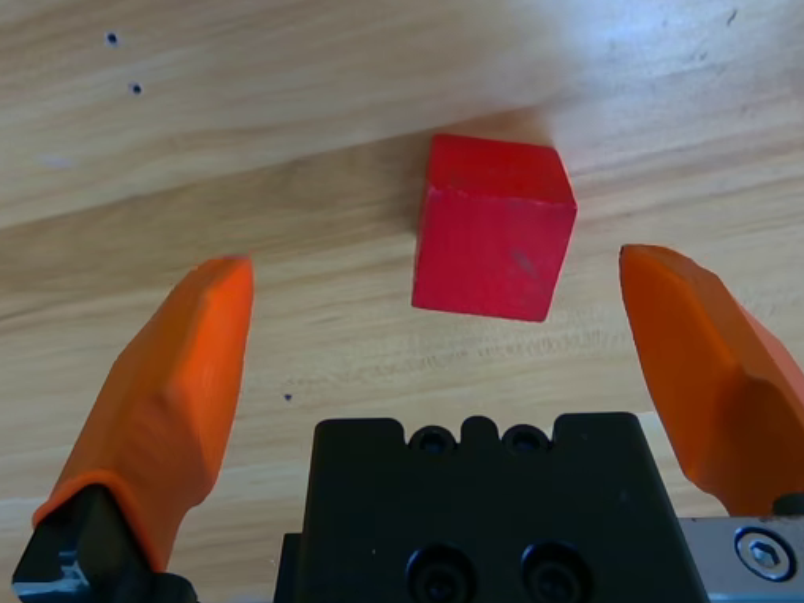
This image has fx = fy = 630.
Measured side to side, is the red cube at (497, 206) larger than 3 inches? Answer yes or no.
no
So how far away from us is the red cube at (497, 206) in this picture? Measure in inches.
about 6.5 inches
